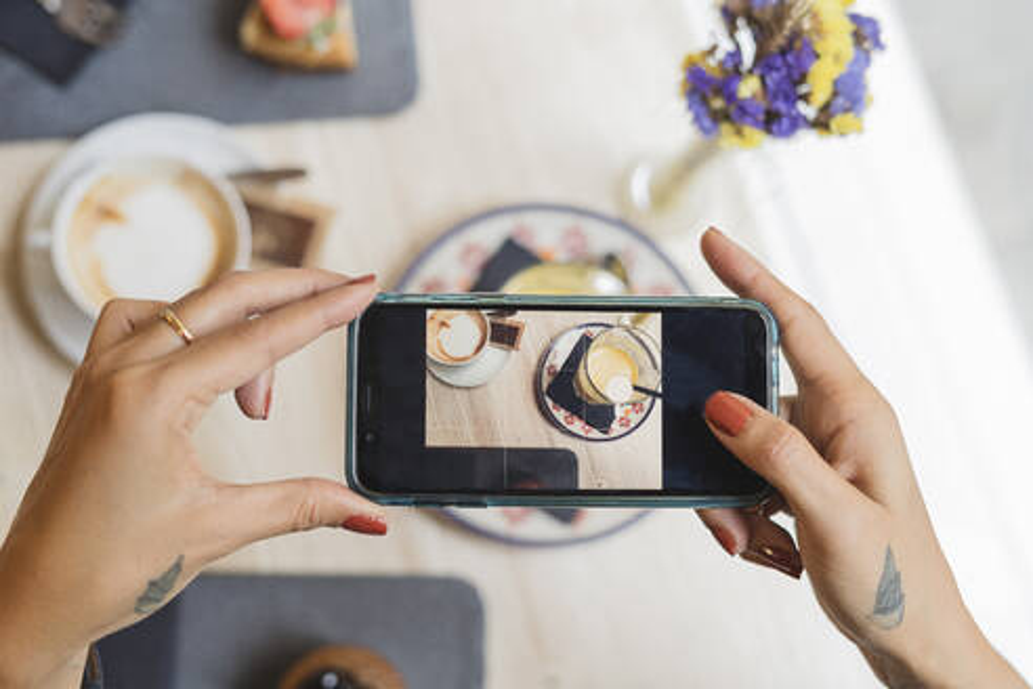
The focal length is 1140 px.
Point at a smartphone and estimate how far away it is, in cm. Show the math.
Location: (551, 400)
Endpoints: (349, 404), (777, 395)
Span in pixels = sqrt((777 - 349)^2 + (404 - 395)^2) = 428 px
Actual span: about 14.7 cm
Distance from the camera = focal length * actual span / span in pixels = 1140 * 14.7 / 428 = 39.2 cm
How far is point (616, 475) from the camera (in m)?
0.391
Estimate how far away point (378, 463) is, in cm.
38.5
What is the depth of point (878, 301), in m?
0.531
